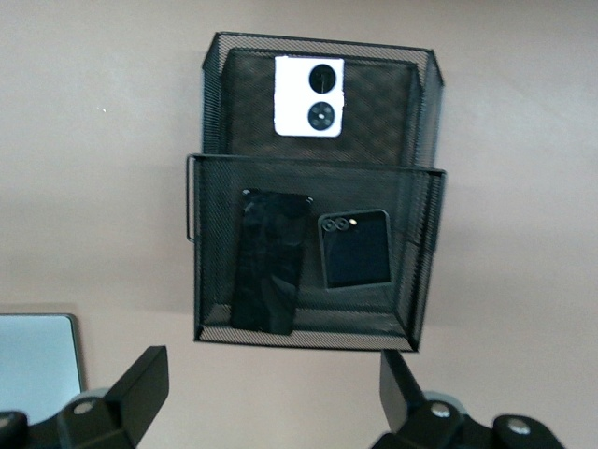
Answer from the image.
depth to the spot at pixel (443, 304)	0.547 m
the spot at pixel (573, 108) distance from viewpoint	0.491 m
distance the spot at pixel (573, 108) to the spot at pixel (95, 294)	0.729 m
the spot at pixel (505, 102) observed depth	0.488 m
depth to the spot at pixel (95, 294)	0.534 m
